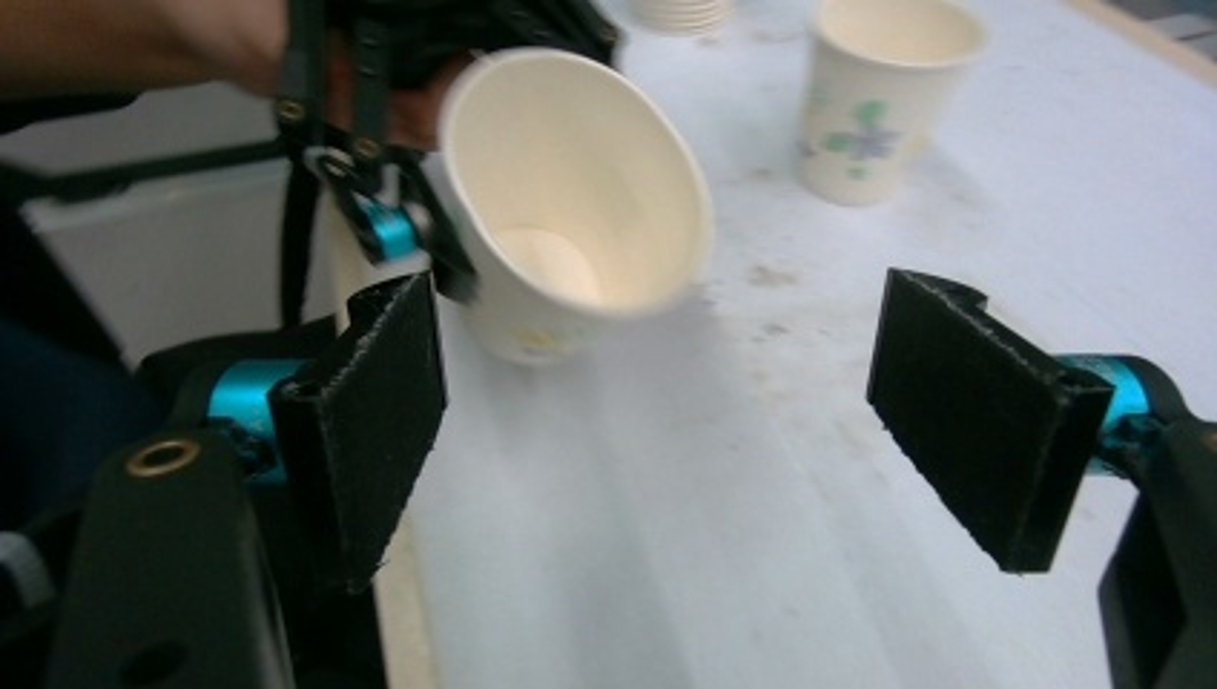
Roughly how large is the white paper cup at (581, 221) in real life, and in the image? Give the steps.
Physical size ≈ 8.5 cm
Endpoints: (557, 52), (598, 330)
Apparent size = √((598 − 557)² + (330 − 52)²) = 281 px
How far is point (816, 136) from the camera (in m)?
0.299
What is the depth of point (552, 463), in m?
0.232
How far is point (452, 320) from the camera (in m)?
0.275
